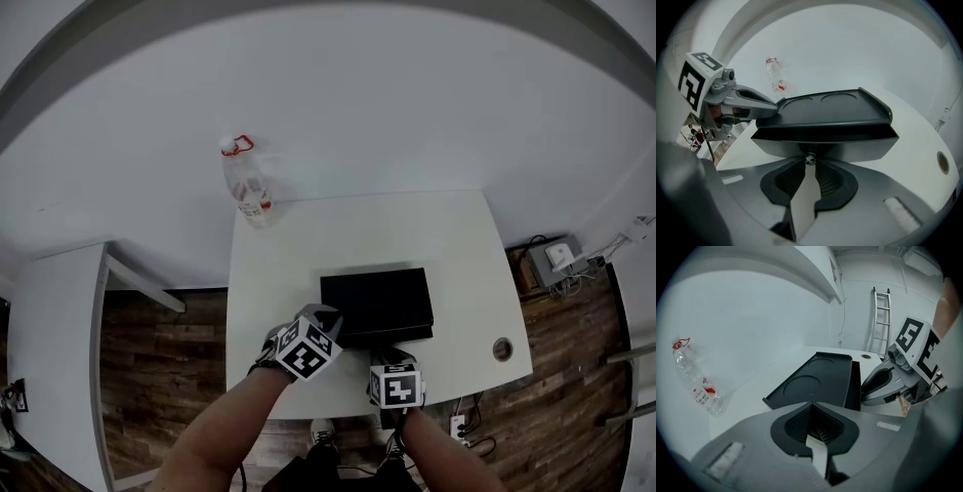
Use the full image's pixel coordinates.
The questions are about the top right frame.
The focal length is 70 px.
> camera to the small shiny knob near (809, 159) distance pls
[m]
about 0.103 m
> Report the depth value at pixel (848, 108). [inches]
about 4.9 in
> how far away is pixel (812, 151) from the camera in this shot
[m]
about 0.108 m
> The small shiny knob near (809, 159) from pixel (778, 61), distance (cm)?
about 54.5 cm
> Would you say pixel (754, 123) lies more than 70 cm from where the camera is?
no
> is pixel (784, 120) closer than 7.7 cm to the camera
no
